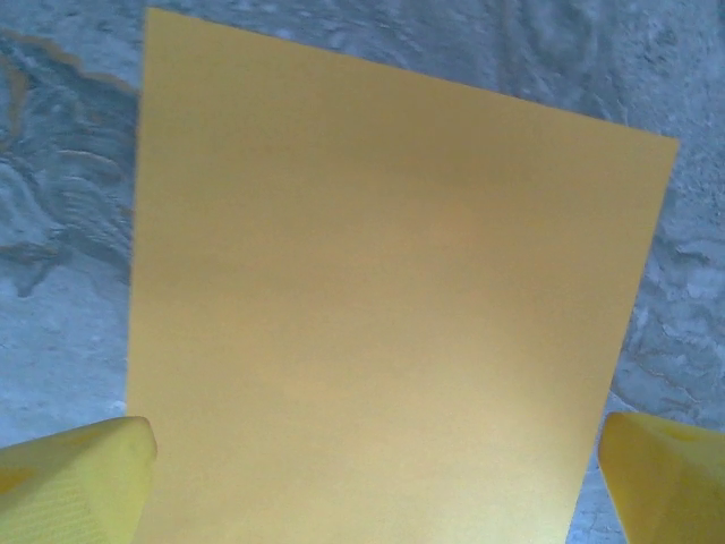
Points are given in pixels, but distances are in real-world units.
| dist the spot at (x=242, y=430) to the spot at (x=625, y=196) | 17 cm |
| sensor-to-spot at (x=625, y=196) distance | 18 cm |
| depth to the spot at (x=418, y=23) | 14 cm |
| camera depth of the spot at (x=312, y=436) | 16 cm |
